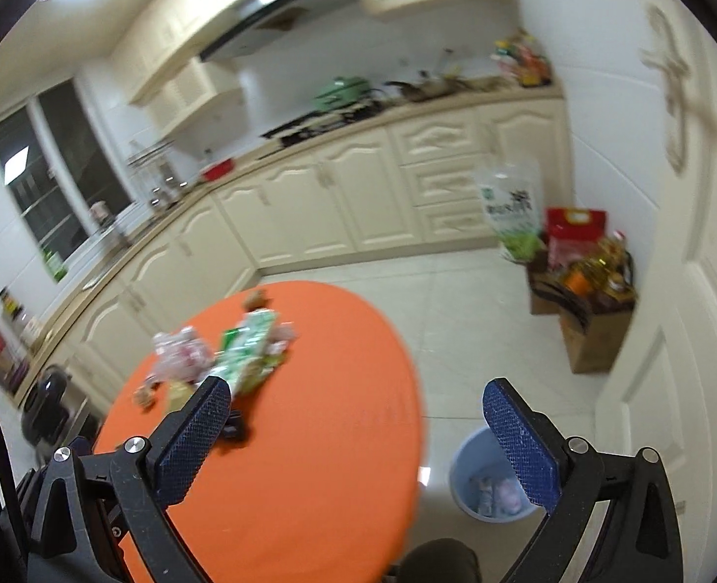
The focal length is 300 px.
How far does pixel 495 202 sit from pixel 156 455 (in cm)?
139.6

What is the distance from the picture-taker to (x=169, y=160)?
191.3 cm

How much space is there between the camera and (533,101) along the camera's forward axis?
0.918 m

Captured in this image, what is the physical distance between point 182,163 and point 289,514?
260.5 cm

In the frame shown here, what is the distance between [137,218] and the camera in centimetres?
169.7

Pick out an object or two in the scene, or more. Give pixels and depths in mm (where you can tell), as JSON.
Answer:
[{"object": "white door", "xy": [677, 322]}, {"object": "green-white bag", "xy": [513, 209], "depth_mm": 1182}, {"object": "blue trash bin", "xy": [486, 484], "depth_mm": 656}, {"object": "carton", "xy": [248, 354], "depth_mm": 342}, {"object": "table", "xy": [299, 494], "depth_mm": 218}]

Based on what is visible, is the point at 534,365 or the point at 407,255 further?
the point at 407,255

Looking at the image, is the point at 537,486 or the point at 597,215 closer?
the point at 537,486

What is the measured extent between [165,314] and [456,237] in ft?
5.237

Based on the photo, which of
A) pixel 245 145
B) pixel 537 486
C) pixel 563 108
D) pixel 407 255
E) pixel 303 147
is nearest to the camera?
pixel 537 486

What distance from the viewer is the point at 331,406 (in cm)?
28.4

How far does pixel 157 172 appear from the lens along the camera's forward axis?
5.993 feet

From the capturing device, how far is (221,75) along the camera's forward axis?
4.932 ft

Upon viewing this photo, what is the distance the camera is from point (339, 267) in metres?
1.867

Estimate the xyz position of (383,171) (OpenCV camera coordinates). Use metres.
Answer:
(0.122, -0.572, 1.369)

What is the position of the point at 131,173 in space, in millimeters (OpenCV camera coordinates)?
(-1649, -874, 1633)

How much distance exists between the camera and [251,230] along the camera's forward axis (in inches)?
72.53

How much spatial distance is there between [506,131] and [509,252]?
0.587 m
